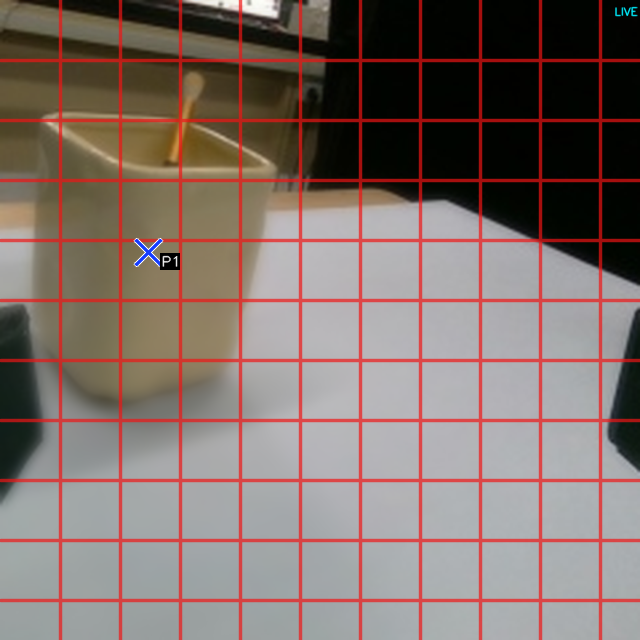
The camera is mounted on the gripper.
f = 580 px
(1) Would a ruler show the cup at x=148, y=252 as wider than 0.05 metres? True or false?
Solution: true
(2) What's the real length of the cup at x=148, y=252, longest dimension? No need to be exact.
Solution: Around 0.14 metres long.
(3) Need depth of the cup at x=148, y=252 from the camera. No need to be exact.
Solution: I'd estimate 0.22 metres.
